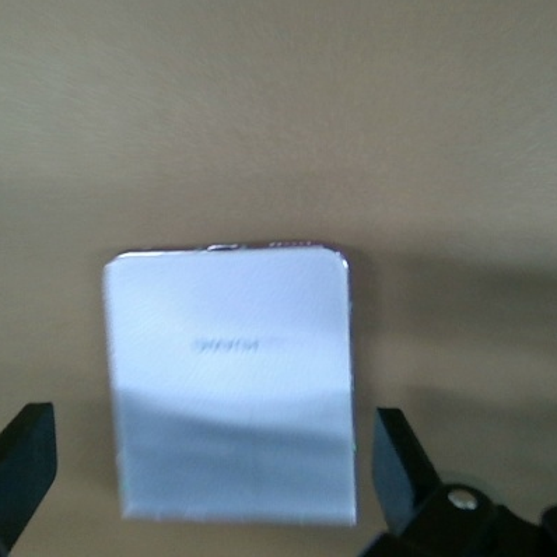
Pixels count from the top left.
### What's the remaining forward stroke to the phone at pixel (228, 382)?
5 mm

